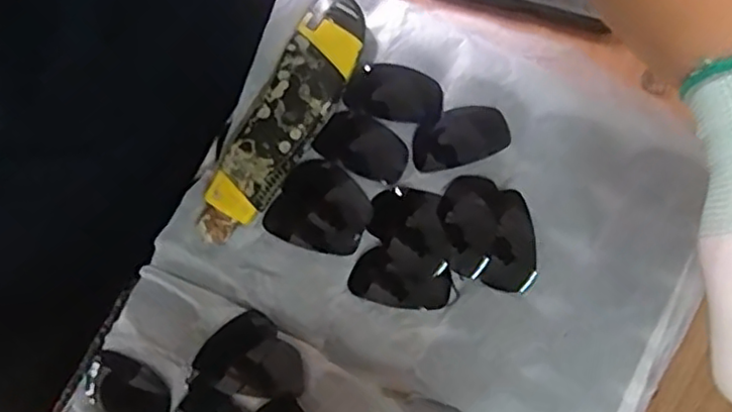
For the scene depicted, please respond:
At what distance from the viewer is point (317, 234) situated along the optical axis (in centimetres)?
39.7

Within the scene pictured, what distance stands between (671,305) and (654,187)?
6.5cm

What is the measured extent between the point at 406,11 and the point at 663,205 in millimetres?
184

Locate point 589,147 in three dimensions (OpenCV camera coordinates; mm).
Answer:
(125, -33, 369)

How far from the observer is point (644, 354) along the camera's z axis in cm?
33.4

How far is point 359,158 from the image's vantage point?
0.410m

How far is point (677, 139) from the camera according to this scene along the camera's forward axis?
371mm

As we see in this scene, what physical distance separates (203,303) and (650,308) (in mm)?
245

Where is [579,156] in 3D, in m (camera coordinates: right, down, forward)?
(0.120, -0.028, 0.369)

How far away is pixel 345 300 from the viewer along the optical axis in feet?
1.203

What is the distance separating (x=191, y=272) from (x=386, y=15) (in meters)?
0.188

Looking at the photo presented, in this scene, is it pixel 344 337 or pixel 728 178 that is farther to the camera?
pixel 344 337

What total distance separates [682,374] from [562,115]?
0.695 feet

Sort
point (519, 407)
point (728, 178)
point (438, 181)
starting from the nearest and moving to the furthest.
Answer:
point (728, 178), point (519, 407), point (438, 181)

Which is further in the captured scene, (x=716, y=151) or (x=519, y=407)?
(x=519, y=407)

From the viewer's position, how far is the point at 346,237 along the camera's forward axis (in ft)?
1.296

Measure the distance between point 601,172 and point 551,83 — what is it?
0.061 m

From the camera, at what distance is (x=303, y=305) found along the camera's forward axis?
1.219ft

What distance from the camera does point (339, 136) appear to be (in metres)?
0.421

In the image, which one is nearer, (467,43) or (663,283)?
(663,283)

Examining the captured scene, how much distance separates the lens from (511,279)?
1.248 feet

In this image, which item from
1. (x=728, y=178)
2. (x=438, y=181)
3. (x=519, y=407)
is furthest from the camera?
(x=438, y=181)

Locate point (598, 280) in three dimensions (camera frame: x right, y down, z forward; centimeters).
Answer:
(12.5, 4.0, 35.1)
